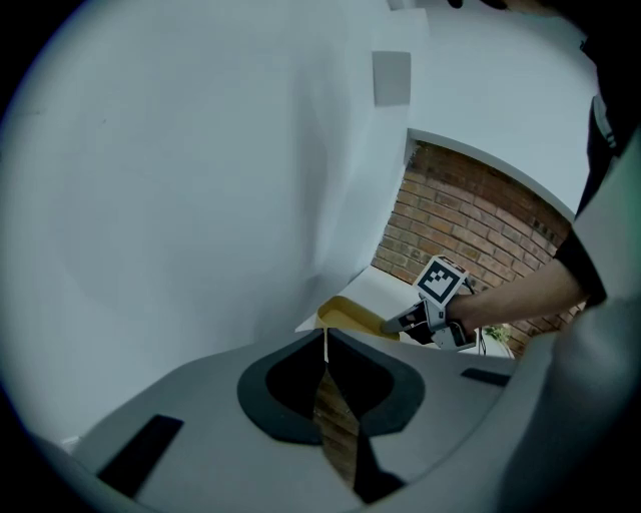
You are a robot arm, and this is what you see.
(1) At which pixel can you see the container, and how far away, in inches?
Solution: (350,317), 13.3 inches
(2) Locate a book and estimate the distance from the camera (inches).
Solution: No book visible.
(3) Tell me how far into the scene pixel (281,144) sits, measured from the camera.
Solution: 11.2 inches.
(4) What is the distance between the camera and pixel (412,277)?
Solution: 26.7 inches.
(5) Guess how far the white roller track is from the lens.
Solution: No white roller track in view.
